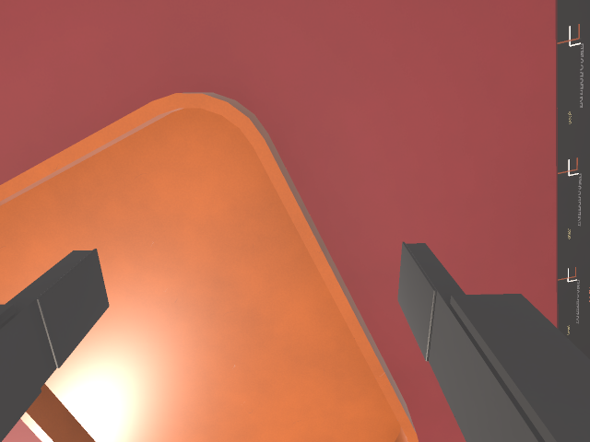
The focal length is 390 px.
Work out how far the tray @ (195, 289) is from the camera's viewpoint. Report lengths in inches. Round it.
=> 9 in.
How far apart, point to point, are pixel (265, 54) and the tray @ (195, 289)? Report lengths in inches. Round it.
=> 5 in.
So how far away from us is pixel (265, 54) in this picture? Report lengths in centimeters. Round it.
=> 18 cm.
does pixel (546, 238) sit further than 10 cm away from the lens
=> Yep.
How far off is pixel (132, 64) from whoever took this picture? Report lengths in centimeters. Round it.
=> 18 cm.
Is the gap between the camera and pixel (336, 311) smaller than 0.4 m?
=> Yep.
